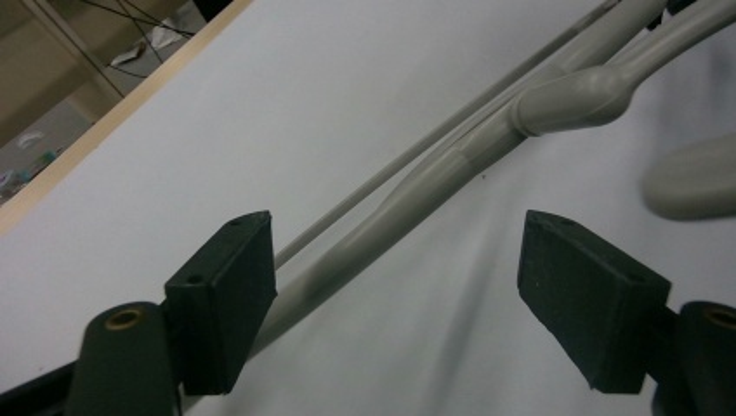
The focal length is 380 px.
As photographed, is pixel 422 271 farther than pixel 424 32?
No

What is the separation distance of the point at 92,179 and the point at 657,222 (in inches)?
16.86

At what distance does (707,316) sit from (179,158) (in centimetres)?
34.8

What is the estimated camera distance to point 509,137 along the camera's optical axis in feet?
0.342

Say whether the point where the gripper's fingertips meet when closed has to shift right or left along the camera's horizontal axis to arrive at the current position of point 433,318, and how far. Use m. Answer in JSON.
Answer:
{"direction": "right", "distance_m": 0.022}

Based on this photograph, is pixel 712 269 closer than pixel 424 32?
Yes

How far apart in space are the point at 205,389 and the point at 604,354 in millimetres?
76

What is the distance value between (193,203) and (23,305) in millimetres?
137

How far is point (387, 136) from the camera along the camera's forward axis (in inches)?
10.76

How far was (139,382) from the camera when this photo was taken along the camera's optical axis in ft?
0.168

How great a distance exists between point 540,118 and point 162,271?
0.249 meters

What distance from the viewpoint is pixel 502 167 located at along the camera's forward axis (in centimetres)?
23.1

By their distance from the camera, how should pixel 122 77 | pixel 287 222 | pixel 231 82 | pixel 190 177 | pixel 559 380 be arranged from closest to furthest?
pixel 559 380 → pixel 287 222 → pixel 190 177 → pixel 231 82 → pixel 122 77

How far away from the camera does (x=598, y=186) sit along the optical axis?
8.15 inches

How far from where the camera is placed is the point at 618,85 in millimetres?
86

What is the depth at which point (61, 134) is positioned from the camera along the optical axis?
184.4cm

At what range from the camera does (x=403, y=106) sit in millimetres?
288

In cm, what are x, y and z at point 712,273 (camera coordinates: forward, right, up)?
(16.7, 15.4, -2.9)

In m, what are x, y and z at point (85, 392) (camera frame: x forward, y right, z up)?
(0.050, -0.037, -0.024)

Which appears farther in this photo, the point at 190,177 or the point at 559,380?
the point at 190,177

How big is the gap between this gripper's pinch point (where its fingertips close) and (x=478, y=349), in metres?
0.092

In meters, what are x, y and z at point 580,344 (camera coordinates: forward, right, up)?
(0.078, 0.044, -0.028)

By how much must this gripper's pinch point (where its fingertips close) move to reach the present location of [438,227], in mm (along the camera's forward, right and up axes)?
(104, 31, -4)

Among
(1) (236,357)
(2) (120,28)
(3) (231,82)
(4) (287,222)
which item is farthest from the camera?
(2) (120,28)

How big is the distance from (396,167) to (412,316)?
0.104 meters

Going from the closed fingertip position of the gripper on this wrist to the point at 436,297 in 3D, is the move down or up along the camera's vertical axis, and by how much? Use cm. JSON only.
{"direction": "down", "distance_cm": 3.8}

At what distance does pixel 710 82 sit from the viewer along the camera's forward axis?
0.228 m
